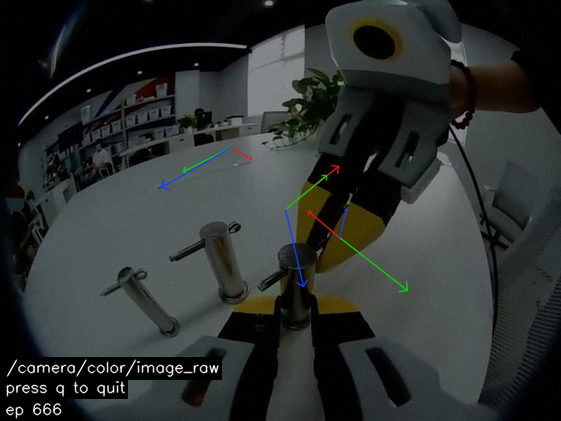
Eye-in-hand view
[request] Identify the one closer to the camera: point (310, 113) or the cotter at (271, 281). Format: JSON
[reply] {"result": "cotter at (271, 281)"}
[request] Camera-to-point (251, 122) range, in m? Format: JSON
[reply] {"result_m": 3.917}
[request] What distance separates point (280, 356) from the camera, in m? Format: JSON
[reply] {"result_m": 0.096}
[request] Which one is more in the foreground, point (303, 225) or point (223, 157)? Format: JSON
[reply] {"result": "point (303, 225)"}
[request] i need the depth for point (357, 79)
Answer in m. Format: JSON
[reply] {"result_m": 0.097}
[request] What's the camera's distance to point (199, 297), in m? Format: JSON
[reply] {"result_m": 0.133}
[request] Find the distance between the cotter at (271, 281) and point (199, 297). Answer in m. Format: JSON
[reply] {"result_m": 0.090}
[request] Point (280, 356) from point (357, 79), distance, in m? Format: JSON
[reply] {"result_m": 0.194}
